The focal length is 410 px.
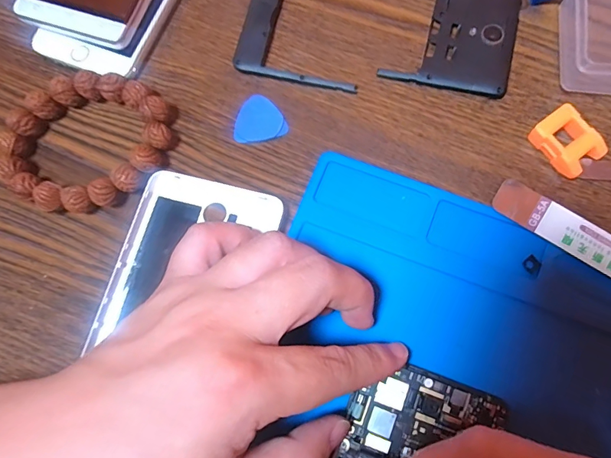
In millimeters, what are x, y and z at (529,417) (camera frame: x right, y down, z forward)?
(107, 90, 182)

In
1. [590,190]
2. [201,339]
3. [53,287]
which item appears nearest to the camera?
[201,339]

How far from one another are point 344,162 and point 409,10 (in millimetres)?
105

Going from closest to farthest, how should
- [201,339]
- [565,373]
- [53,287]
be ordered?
[201,339]
[565,373]
[53,287]

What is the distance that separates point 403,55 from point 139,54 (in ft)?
0.51

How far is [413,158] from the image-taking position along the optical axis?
0.23 m

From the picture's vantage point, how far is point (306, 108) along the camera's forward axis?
242 millimetres

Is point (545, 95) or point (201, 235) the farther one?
point (545, 95)

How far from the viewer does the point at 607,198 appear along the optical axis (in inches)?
8.05

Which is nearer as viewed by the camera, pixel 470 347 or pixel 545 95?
pixel 470 347

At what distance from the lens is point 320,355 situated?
0.17 metres

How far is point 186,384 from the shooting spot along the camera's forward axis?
5.64 inches

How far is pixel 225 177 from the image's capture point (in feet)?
0.78

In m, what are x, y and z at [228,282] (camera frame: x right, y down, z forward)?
(-0.030, 0.022, 0.173)

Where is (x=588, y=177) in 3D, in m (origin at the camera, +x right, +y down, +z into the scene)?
(0.155, -0.028, 0.208)

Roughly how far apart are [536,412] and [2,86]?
34.7 cm

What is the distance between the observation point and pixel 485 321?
0.20 meters

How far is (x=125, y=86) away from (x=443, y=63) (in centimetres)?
17.8

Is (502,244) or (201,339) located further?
(502,244)

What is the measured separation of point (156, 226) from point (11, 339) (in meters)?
0.09

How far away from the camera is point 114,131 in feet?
0.84

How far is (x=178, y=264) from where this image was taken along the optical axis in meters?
0.20
